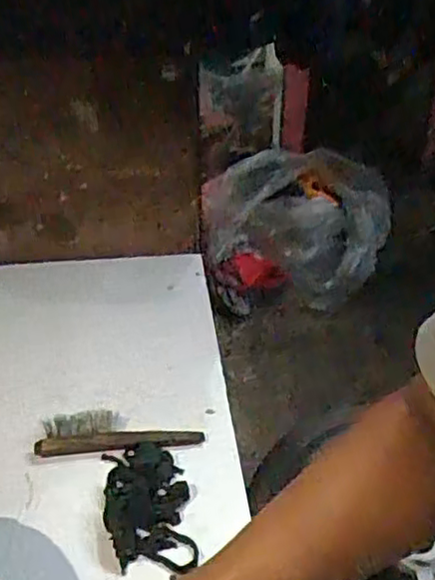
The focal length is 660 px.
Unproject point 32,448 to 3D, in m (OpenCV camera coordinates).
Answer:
(-0.233, 0.199, 0.819)

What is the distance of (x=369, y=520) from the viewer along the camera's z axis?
40.7 cm

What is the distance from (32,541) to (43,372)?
0.27m

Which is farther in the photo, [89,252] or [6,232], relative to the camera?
[89,252]

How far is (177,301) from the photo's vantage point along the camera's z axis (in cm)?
103.4

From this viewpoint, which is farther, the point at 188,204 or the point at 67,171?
the point at 188,204

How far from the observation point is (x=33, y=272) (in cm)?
109.1

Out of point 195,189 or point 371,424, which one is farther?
point 195,189

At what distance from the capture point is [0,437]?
833 millimetres

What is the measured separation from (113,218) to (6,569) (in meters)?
0.59

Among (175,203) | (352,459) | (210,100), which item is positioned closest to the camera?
(352,459)

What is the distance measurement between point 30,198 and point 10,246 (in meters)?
0.12

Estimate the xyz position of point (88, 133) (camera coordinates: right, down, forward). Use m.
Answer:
(-0.174, -0.211, 0.879)

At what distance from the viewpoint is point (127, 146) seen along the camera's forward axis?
93.2 centimetres

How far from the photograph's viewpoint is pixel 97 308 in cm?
100.9

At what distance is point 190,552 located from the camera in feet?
2.35

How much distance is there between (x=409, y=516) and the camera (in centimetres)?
40.5

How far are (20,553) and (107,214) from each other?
0.57 meters

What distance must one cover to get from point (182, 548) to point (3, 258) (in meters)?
0.62

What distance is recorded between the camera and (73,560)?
0.71 metres

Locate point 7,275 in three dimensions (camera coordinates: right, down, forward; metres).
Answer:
(-0.350, -0.025, 1.083)

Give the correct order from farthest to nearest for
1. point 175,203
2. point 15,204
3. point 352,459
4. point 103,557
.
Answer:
point 175,203
point 15,204
point 103,557
point 352,459

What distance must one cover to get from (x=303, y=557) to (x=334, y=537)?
0.02 m
